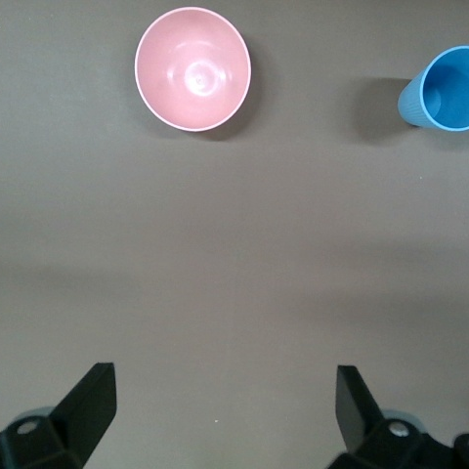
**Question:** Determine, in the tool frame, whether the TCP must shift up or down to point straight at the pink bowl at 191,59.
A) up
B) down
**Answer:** A

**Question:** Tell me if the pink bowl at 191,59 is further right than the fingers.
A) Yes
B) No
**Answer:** B

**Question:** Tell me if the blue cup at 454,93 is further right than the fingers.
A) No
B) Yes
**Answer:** B

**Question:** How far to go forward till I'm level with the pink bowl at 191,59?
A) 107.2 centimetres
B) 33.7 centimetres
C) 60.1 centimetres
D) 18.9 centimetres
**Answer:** B

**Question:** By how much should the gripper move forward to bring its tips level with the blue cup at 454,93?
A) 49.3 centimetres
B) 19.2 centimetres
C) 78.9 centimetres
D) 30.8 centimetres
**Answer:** D

